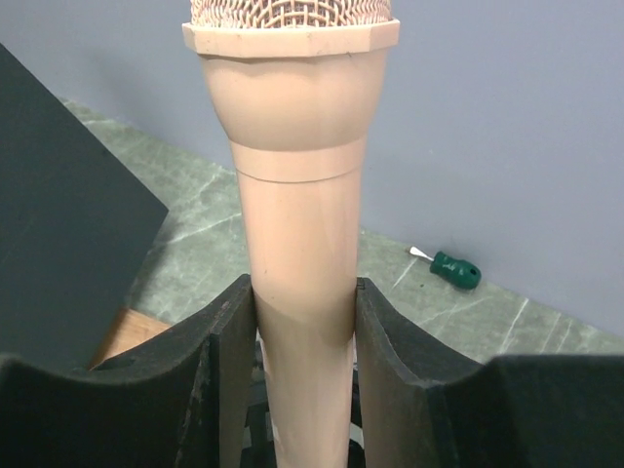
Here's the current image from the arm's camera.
Does the camera see the surface at 398,359 at a greater distance than the surface at 501,309?
No.
Does the camera see the surface at 239,32 at a greater distance than the surface at 7,125?
No.
Does the camera see the surface at 244,105 at a greater distance than the surface at 442,213?
No.
Please tell me the depth of the surface at 440,97 as seen from the camera. Use cm. Tell me briefly.
Looks like 35.3 cm.
How far from the surface at 442,213 is the surface at 398,359 (cm)? Tell me briefly.
Roughly 42.2 cm in a straight line.
Distance between the surface at 440,97 and the surface at 244,105 please
Use cm. Tell me briefly.
It's about 30.3 cm.
